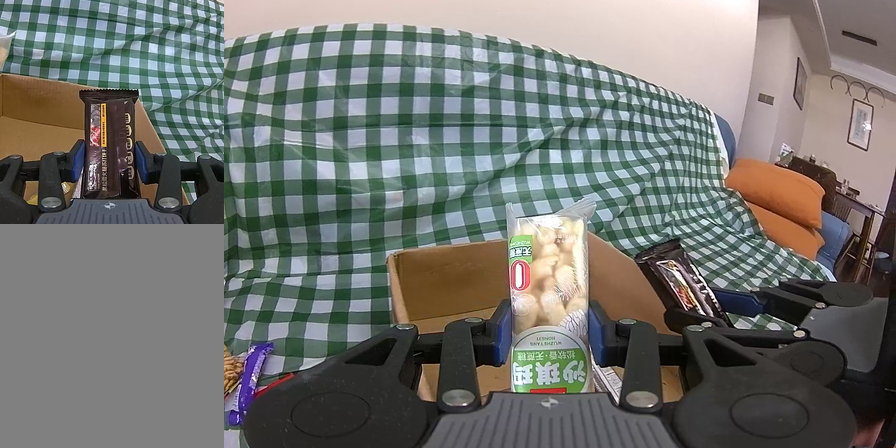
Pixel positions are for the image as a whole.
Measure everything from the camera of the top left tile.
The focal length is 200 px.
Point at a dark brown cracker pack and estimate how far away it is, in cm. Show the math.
Position in the image: (109, 132)
Edges: (85, 144), (134, 143)
Size in the image = sqrt((134 - 85)**2 + (144 - 143)**2) = 49 px
Real size ~ 3.3 cm
Distance from the camera = focal length * real size / size in the image = 200 * 3.3 / 49 = 13.5 cm
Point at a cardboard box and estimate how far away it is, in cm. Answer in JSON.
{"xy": [27, 111], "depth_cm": 39.0}
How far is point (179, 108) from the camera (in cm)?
62.5
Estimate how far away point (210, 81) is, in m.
0.597
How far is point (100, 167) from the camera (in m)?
0.115
